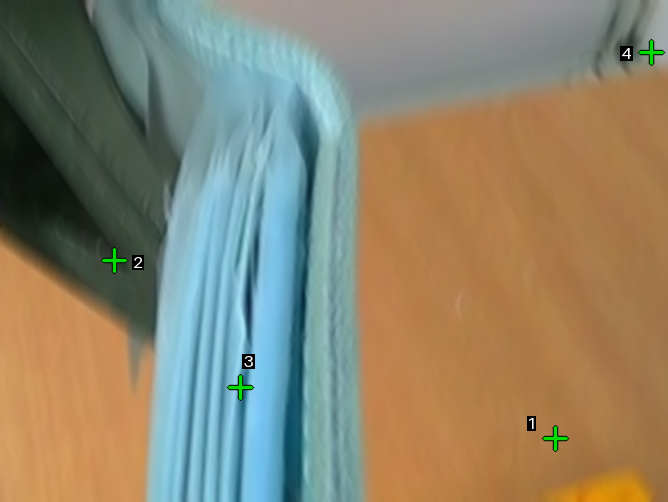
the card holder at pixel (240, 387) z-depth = 6 cm
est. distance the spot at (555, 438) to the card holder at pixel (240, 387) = 55 cm
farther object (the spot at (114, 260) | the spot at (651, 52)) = the spot at (651, 52)
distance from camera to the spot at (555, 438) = 58 cm
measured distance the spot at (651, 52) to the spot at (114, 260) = 84 cm
